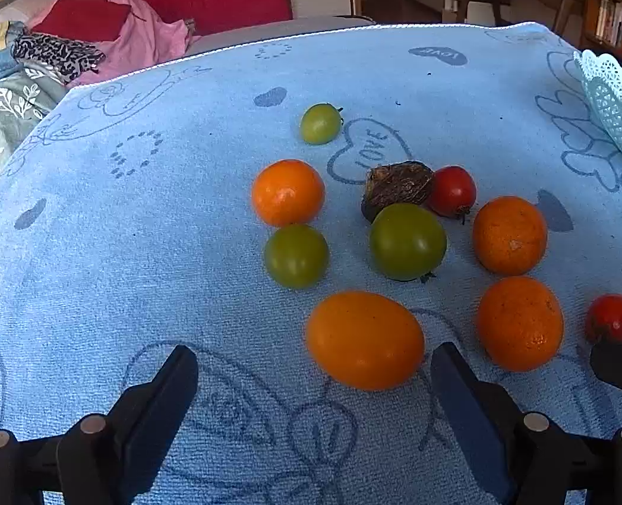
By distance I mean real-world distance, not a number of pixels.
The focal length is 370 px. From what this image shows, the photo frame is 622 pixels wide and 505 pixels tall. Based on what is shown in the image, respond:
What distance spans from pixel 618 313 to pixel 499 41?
448mm

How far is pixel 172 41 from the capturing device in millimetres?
1639

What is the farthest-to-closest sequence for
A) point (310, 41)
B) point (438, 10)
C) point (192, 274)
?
point (438, 10) > point (310, 41) > point (192, 274)

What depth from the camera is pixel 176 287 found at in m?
0.176

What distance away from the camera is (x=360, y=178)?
0.222 m

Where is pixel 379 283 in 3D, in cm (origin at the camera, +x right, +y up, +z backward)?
(3.2, -1.4, -16.9)

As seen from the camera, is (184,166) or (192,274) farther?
(184,166)

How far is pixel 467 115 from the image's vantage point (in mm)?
266

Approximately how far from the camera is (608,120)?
0.194 metres

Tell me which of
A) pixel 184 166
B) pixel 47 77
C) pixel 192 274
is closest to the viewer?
pixel 192 274

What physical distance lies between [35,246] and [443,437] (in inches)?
10.68

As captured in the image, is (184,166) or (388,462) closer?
(388,462)

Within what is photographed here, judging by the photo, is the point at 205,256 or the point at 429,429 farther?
the point at 205,256

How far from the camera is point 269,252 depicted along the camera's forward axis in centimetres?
16.1

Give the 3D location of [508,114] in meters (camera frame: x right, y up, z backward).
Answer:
(0.168, 0.118, -0.264)

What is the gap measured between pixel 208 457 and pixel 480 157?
238mm

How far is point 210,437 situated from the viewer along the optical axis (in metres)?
0.126

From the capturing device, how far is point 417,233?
15.0cm

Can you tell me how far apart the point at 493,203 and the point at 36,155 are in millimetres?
420

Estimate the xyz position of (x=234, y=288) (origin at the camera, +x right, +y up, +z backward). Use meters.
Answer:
(-0.037, -0.017, -0.174)

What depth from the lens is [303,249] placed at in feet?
0.519

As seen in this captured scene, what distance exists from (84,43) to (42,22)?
0.399 m

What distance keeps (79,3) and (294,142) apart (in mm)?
1850
